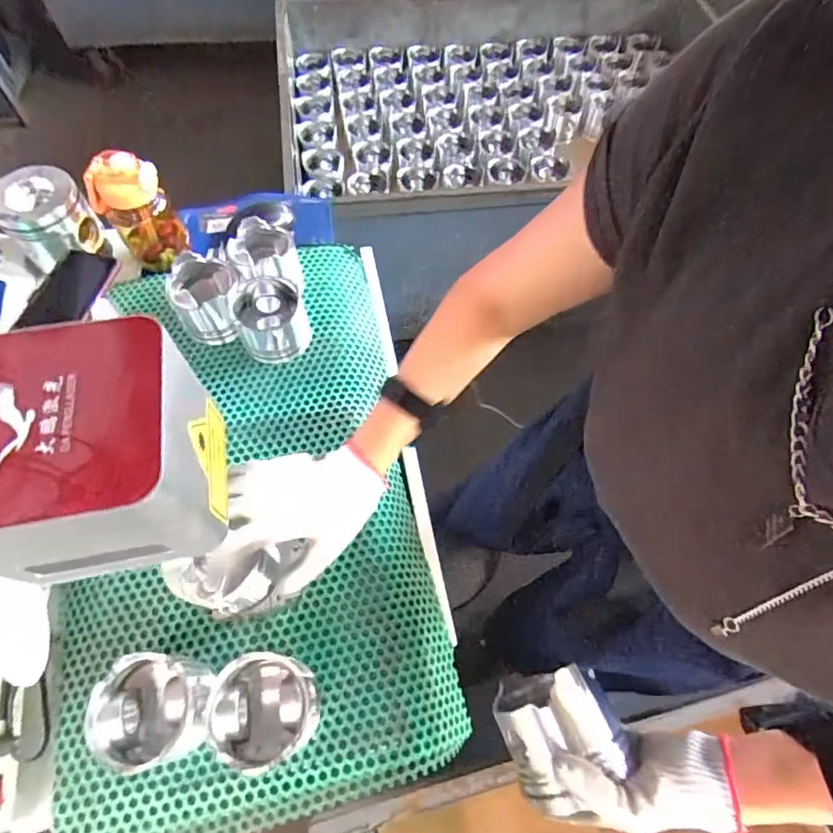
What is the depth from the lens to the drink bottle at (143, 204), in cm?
75.2
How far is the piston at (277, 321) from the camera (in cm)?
71.5
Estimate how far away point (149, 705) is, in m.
0.456
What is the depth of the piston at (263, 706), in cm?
50.2
